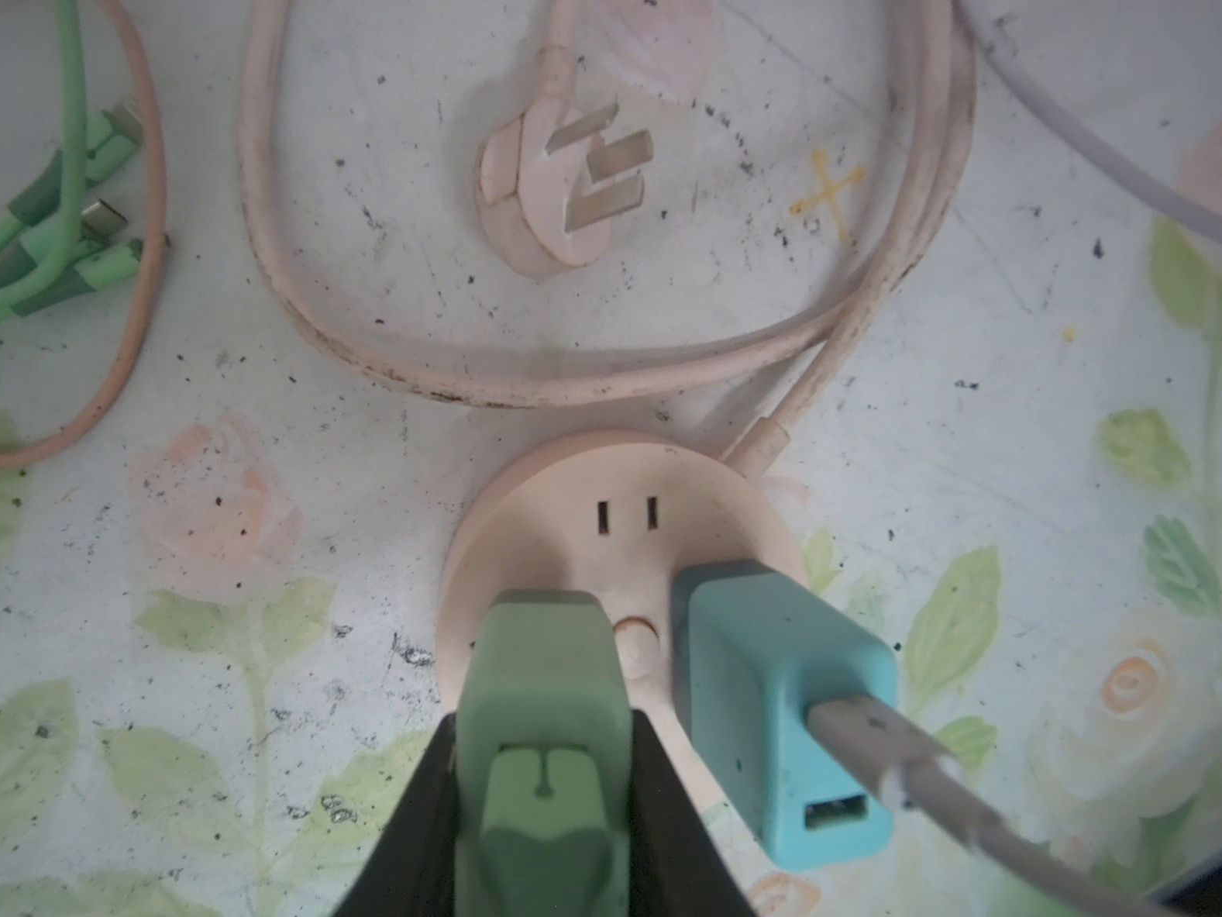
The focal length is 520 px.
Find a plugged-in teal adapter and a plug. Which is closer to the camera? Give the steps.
Plugged-in teal adapter: pixel (772, 653), depth ≈ 9.4 cm
Plug: pixel (549, 201), depth ≈ 12.0 cm
Compare the depths: 9.4 < 12.0
Answer: plugged-in teal adapter
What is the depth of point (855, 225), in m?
0.158
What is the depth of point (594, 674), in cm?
7.9
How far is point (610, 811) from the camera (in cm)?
7.4
